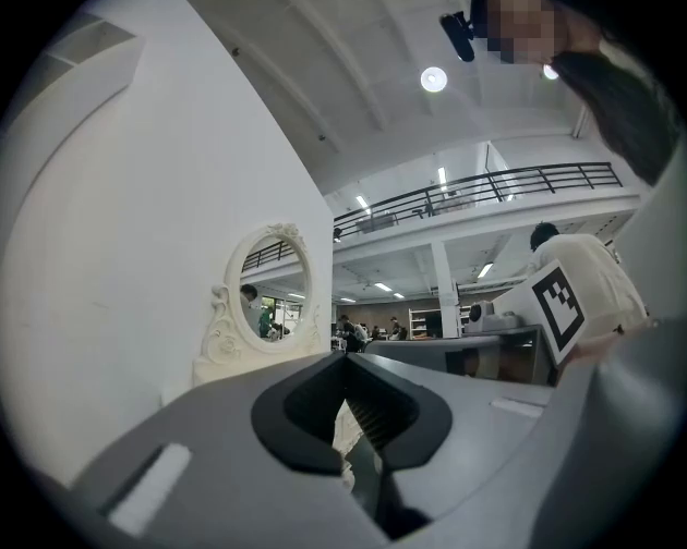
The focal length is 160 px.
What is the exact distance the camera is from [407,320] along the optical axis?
6421 millimetres

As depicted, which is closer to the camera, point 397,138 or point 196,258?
point 196,258

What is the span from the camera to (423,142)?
11.909ft

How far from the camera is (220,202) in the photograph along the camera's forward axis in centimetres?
63.5

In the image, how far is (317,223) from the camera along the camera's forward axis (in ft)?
4.30

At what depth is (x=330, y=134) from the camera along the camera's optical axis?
381.3cm

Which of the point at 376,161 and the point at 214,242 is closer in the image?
the point at 214,242

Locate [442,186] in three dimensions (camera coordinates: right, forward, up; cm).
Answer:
(240.8, 339.0, 215.4)

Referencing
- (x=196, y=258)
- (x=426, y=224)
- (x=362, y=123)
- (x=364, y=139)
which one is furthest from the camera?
(x=364, y=139)

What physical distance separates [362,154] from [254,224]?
4933 millimetres

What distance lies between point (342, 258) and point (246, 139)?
3.25 m

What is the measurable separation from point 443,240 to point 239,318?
3221mm

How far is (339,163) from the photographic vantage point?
180.78 inches

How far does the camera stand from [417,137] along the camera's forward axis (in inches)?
140.52

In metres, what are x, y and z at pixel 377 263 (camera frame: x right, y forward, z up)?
(0.894, 4.215, 0.299)

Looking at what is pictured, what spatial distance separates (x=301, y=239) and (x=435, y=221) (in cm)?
292.7

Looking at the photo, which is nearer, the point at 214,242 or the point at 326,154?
the point at 214,242

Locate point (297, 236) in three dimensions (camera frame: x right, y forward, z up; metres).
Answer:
(-0.284, 0.976, 0.232)

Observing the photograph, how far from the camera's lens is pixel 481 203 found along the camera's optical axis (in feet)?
9.56

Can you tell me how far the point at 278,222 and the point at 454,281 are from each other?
2.73 m

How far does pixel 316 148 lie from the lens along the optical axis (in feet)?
13.71

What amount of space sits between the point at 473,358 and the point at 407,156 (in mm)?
5683

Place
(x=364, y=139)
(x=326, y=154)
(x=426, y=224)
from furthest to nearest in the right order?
(x=326, y=154), (x=364, y=139), (x=426, y=224)
